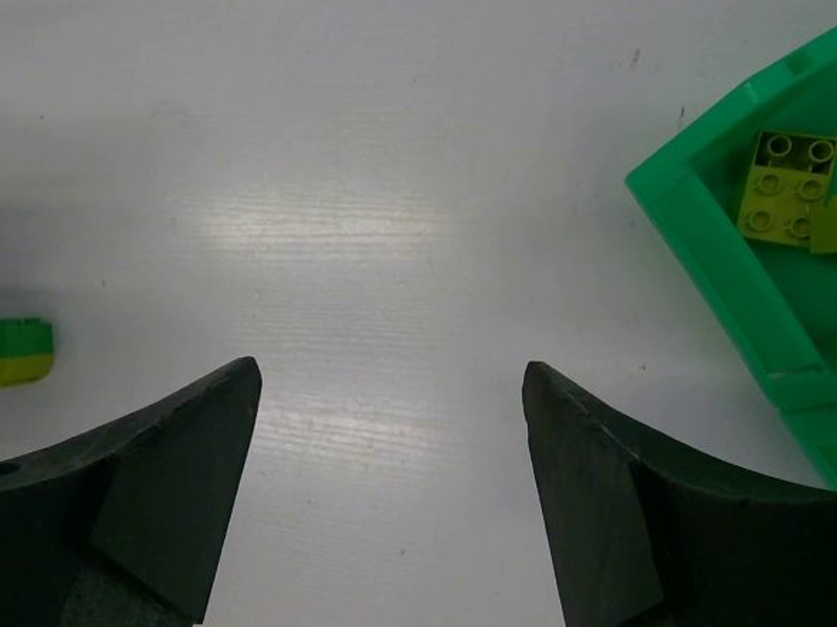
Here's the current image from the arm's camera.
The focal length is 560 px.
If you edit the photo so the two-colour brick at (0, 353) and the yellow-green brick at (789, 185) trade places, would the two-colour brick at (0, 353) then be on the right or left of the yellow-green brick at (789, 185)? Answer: Right.
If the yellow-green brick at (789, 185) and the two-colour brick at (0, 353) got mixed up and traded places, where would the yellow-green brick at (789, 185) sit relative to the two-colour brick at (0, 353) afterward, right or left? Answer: Left.
